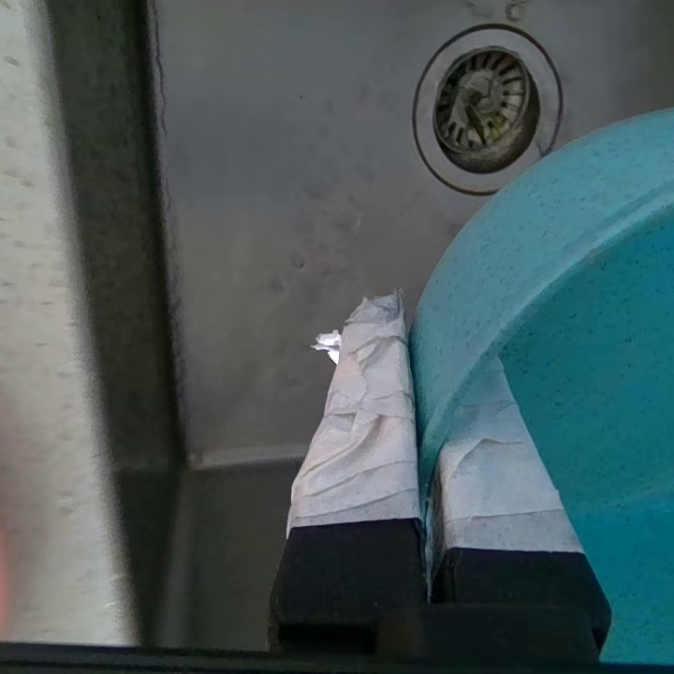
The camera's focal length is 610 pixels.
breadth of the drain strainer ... 8.8 cm.
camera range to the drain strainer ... 45.3 cm.
